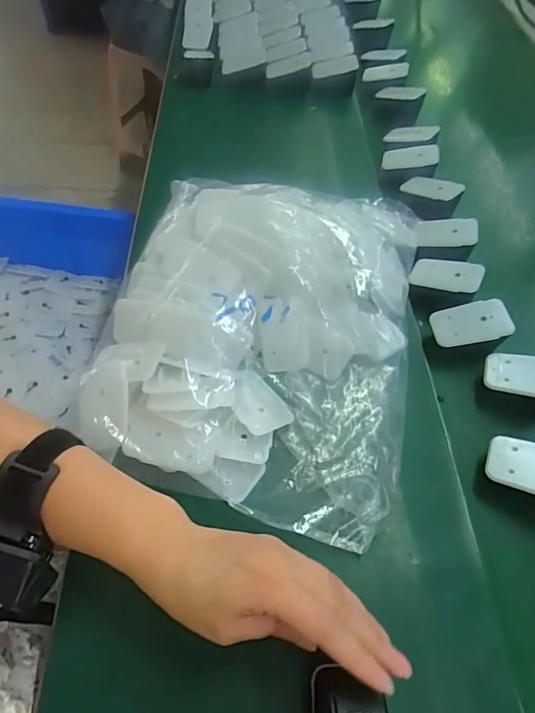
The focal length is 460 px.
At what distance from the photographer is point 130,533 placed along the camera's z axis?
0.880 ft

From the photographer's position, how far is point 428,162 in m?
0.546

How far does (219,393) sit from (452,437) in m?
0.213

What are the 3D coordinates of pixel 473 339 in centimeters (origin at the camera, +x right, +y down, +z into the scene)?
(18.8, -1.6, 41.7)

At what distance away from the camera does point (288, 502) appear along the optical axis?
348mm

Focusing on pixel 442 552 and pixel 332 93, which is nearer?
pixel 442 552

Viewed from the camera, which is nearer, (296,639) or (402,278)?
(296,639)

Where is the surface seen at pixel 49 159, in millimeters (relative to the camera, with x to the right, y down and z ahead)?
(-808, -731, 1694)

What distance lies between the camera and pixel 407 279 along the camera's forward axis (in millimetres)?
465

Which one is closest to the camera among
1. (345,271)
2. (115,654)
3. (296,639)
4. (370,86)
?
(296,639)

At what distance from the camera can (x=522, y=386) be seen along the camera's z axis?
1.264ft

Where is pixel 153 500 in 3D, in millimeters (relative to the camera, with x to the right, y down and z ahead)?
(-73, 92, 293)

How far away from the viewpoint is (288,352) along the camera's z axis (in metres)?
0.414

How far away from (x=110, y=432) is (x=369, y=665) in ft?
0.741

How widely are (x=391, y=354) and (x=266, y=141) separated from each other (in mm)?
490

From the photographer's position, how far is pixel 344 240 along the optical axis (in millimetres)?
421

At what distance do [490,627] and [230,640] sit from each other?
0.195m

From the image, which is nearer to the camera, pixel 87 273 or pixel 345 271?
pixel 345 271

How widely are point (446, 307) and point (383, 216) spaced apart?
0.358 ft

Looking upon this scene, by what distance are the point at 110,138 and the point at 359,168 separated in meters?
1.234

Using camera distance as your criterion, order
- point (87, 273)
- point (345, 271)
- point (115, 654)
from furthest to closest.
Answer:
1. point (87, 273)
2. point (345, 271)
3. point (115, 654)

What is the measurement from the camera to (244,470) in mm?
357

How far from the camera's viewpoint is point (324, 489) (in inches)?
13.91
